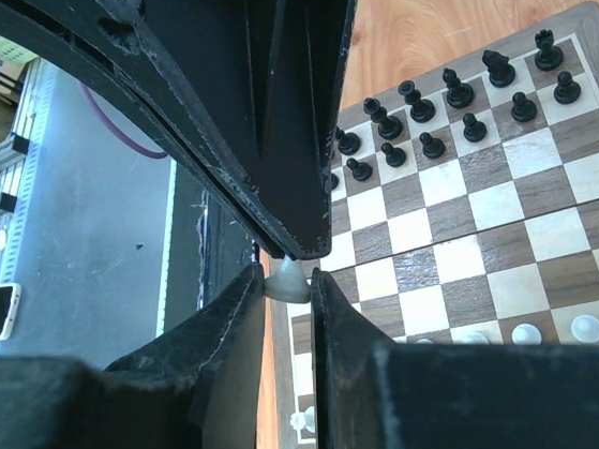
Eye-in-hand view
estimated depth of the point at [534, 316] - 27.4 cm
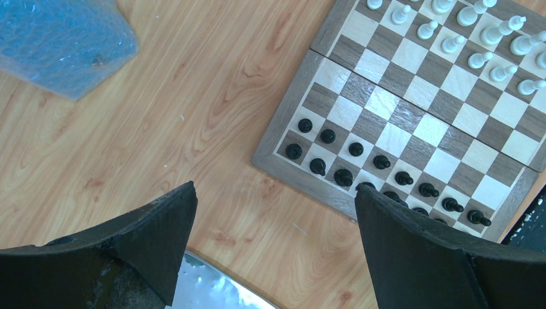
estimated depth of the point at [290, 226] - 34.6 cm
